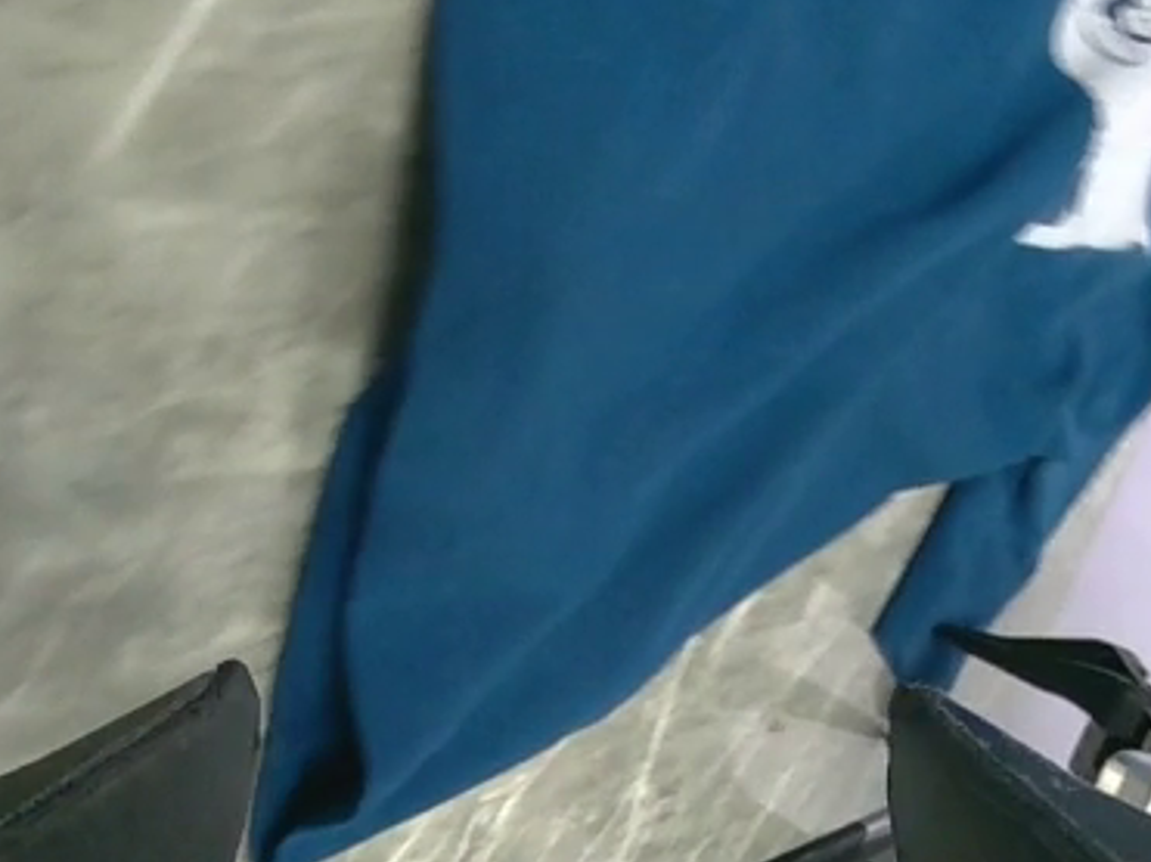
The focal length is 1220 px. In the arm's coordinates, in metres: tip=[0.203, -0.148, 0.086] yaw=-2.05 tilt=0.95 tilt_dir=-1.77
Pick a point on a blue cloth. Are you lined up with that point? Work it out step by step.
Blue cloth: at (864, 134)
Spot straight below the gripper: (181, 489)
Offset right in the image ≈ 0.180 m
Offset up in the image ≈ 0.011 m
Image right, in the arm's axes = (cos(yaw), sin(yaw)) = (cos(-2.05), sin(-2.05)) = (-0.461, -0.887)
Image up, in the arm's axes = (-sin(yaw), cos(yaw)) = (0.887, -0.461)
Move = offset right × image right + offset up × image up = 0.180 × (-0.461, -0.887) + 0.011 × (0.887, -0.461) = (-0.073, -0.165) m
Target = tip + move = (0.203, -0.148) + (-0.073, -0.165) = (0.130, -0.313) m
Distance to move = √((-0.073)² + (-0.165)²) = 0.180 m
Lined up (within 0.02 m)? 0.180 ≥ 0.02, so no
